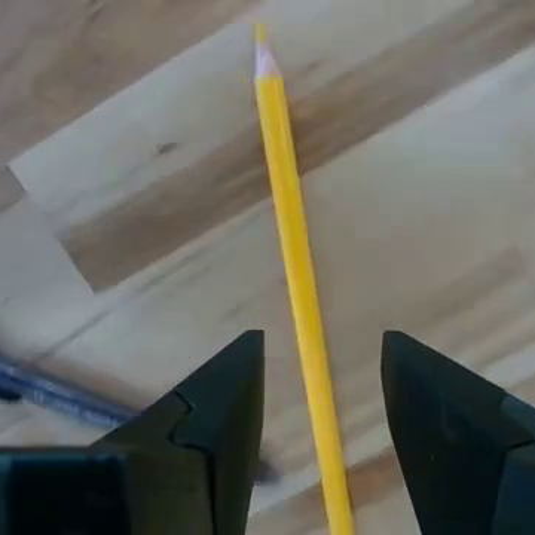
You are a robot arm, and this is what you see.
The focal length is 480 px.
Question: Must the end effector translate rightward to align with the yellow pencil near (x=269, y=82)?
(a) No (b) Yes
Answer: (a) No

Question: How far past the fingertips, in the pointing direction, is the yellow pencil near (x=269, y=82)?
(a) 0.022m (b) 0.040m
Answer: (b) 0.040m

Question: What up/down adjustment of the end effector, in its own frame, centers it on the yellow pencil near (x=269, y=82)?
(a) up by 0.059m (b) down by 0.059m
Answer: (a) up by 0.059m

